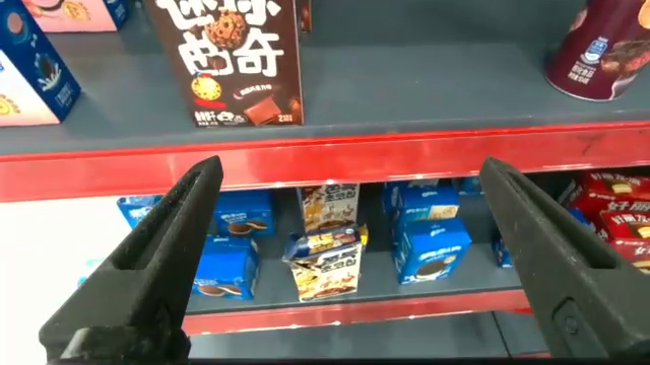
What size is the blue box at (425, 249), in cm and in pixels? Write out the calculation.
True span ~ 11.9 cm
Edge pixels: (396, 254), (469, 244)
Span in pixels = sqrt((469 - 396)**2 + (254 - 244)**2) = 74 px
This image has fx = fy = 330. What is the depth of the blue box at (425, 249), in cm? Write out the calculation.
Depth = focal length * true span / span in pixels = 330 * 11.9 / 74 = 53.1 cm
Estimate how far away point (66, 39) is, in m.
0.36
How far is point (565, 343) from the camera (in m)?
0.08
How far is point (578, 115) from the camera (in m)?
0.28
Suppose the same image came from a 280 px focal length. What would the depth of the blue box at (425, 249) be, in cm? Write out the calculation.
Depth = focal length * true span / span in pixels = 280 * 11.9 / 74 = 45.0 cm
